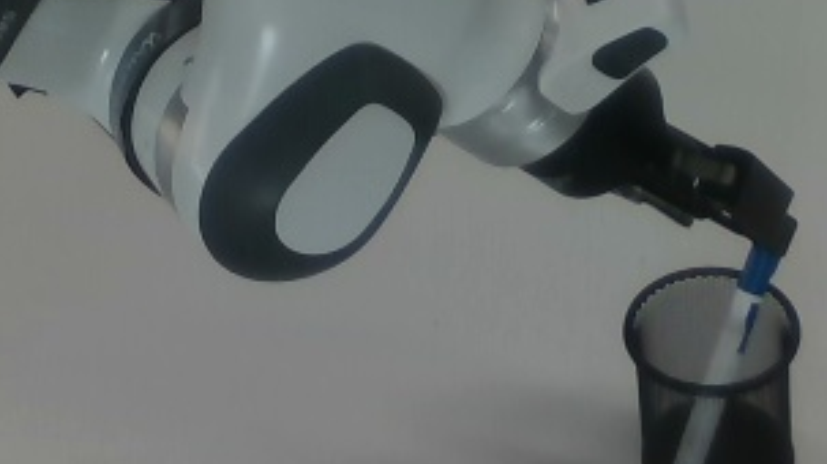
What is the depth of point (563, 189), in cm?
77.5
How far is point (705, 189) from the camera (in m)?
0.811
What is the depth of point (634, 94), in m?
0.756
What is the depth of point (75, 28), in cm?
71.8
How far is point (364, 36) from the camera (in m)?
0.654
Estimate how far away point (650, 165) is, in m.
0.768
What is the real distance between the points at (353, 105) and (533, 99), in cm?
9.6
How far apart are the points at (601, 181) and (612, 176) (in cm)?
0.6
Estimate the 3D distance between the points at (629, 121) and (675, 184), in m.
0.051
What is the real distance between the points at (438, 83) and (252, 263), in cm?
10.5
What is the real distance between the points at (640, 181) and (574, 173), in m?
0.053
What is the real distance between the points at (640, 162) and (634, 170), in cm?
0.5
